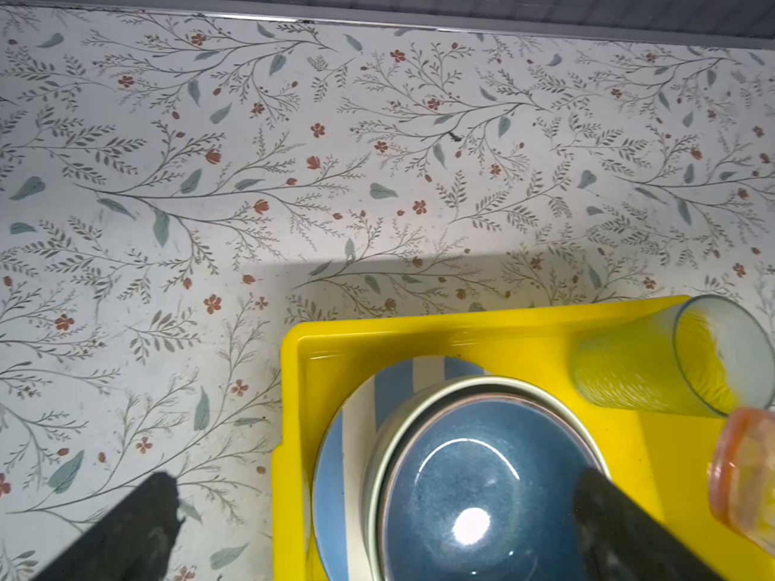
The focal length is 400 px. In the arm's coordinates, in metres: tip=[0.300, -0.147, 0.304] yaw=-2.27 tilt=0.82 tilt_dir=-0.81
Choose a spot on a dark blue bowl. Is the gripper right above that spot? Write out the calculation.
Dark blue bowl: pixel (476, 518)
Where the gripper would land: (329, 441)
Gap right in the picture: about 0.101 m
Gap up in the picture: about -0.046 m
Picture right, in the arm's axes = (cos(yaw), sin(yaw)) = (cos(-2.27), sin(-2.27)) = (-0.644, -0.765)
Picture up, in the arm's axes = (-sin(yaw), cos(yaw)) = (0.765, -0.644)
Move = gap right * picture right + gap up * picture up = 0.101 * (-0.644, -0.765) + (-0.046) * (0.765, -0.644) = (-0.100, -0.048) m
New position = tip + move = (0.300, -0.147) + (-0.100, -0.048) = (0.200, -0.195) m
Length of the move = sqrt((-0.100)^2 + (-0.048)^2) = 0.111 m
Lined up (within 0.02 m)? 0.111 >= 0.02, so no
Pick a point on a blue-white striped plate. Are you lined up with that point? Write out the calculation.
Blue-white striped plate: pixel (349, 440)
Where the gripper would land: (329, 441)
Gap right in the picture: about 0.016 m
Gap up in the picture: about 0.000 m
Picture right, in the arm's axes = (cos(yaw), sin(yaw)) = (cos(-2.27), sin(-2.27)) = (-0.644, -0.765)
Picture up, in the arm's axes = (-sin(yaw), cos(yaw)) = (0.765, -0.644)
Move = gap right * picture right + gap up * picture up = 0.016 * (-0.644, -0.765) + 0.000 * (0.765, -0.644) = (-0.010, -0.012) m
New position = tip + move = (0.300, -0.147) + (-0.010, -0.012) = (0.290, -0.159) m
Length of the move = sqrt((-0.010)^2 + (-0.012)^2) = 0.016 m
Lined up (within 0.02 m)? 0.016 < 0.02, so yes
